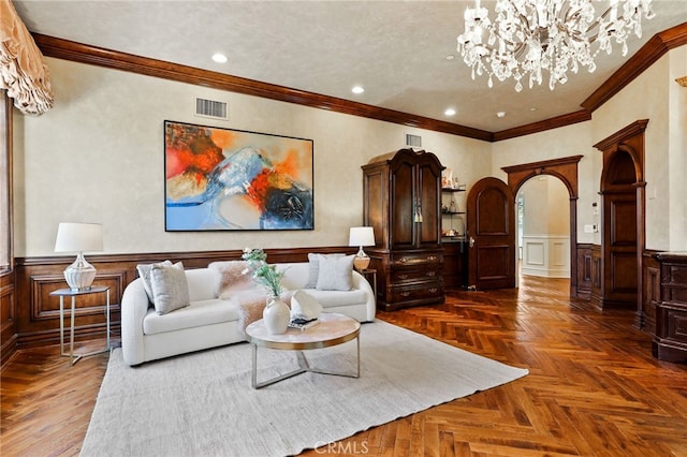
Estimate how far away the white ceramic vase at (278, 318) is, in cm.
270.5
